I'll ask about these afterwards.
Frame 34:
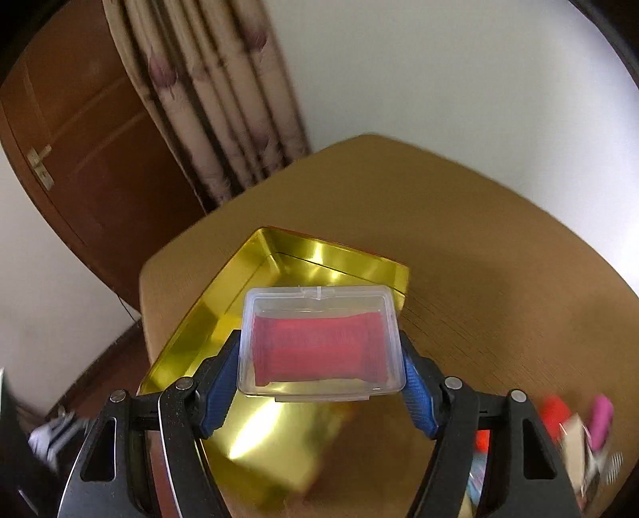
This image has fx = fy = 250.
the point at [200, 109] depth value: 584 mm
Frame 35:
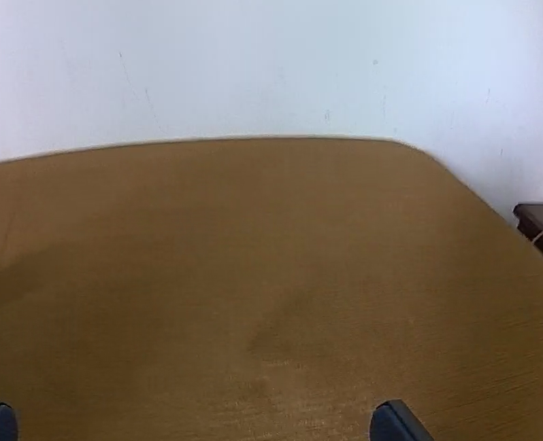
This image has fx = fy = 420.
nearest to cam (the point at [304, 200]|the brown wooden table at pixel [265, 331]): The brown wooden table at pixel [265, 331]
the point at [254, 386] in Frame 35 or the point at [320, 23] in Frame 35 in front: The point at [254, 386] in Frame 35
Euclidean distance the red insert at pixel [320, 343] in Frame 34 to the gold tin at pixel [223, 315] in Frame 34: 199 mm
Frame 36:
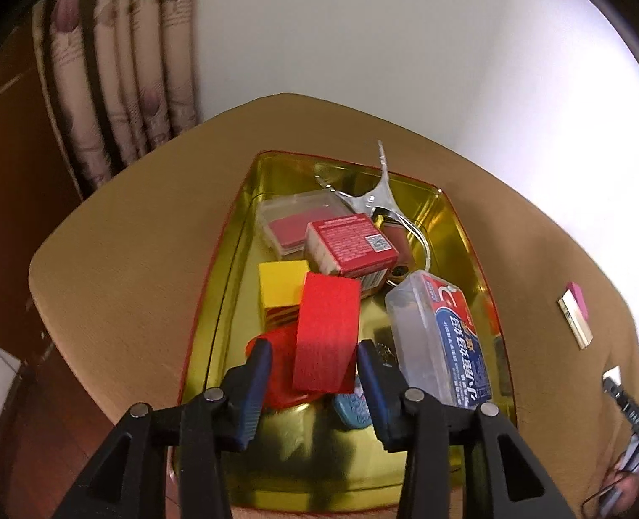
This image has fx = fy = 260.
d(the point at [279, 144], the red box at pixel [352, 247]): 245 mm
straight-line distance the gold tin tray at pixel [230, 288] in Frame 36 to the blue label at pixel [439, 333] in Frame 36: 138 mm
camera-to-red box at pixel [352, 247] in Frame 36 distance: 159 mm
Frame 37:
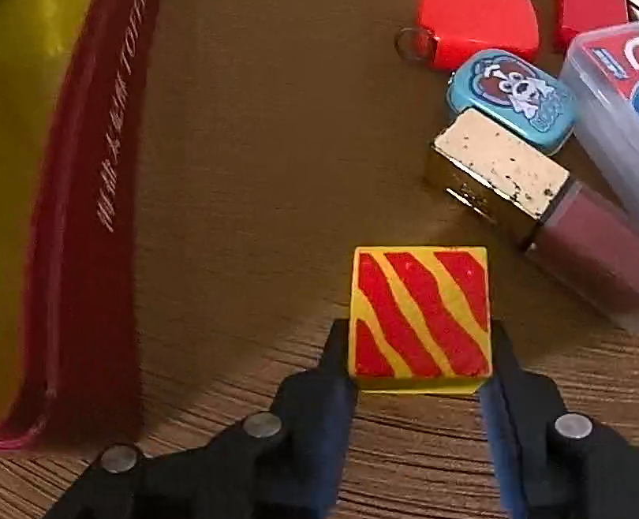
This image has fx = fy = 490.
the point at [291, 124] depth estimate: 171 mm
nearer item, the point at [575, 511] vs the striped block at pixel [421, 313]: The point at [575, 511]
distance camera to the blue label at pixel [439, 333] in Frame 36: 127 mm
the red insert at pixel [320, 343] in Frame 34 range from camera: 97 mm
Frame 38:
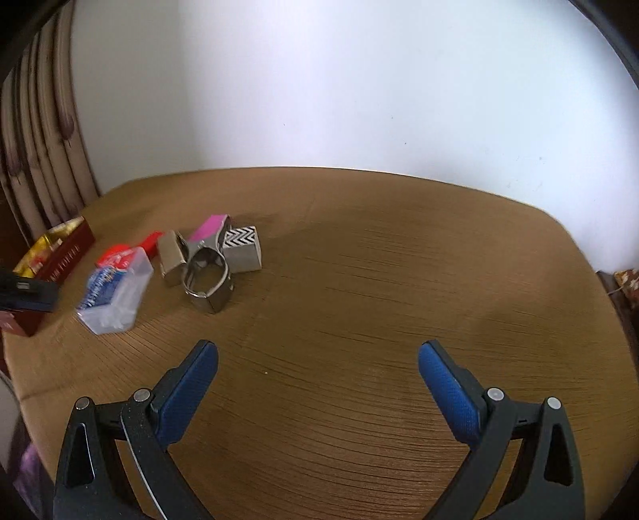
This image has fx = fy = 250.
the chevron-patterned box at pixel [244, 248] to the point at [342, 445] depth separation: 100 mm
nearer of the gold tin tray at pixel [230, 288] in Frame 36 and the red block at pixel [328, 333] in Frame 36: The red block
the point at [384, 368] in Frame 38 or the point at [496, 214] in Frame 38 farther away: The point at [496, 214] in Frame 38
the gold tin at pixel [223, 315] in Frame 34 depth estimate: 261 mm
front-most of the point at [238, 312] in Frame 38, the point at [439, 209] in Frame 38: The point at [238, 312] in Frame 38
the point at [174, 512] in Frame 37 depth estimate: 73 mm
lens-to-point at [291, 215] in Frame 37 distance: 157 mm
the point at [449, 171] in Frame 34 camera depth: 389 mm
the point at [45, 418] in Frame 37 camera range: 91 mm
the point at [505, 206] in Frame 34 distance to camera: 300 mm
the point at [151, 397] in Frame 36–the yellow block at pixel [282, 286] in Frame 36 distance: 120 mm
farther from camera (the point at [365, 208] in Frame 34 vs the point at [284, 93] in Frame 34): The point at [284, 93] in Frame 34
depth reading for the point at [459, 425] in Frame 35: 183 mm
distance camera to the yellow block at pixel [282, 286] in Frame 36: 151 mm
